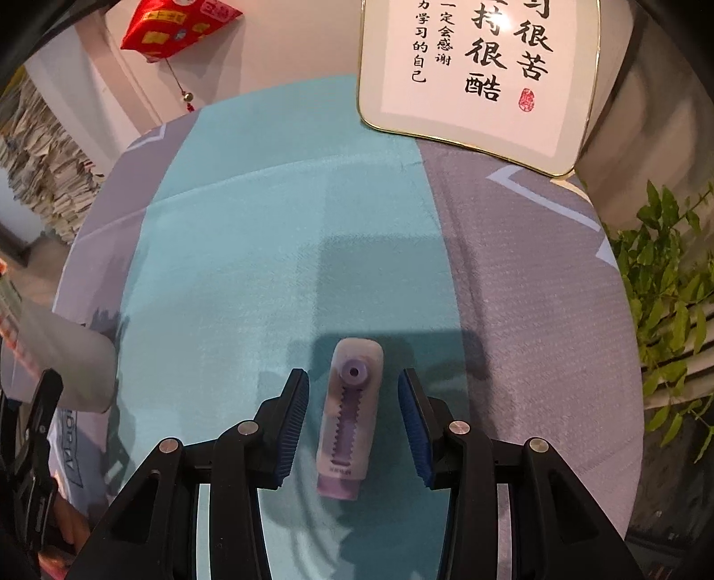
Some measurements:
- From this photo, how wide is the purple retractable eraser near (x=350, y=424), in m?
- 0.024 m or so.
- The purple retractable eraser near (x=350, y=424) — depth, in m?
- Looks like 0.115 m.
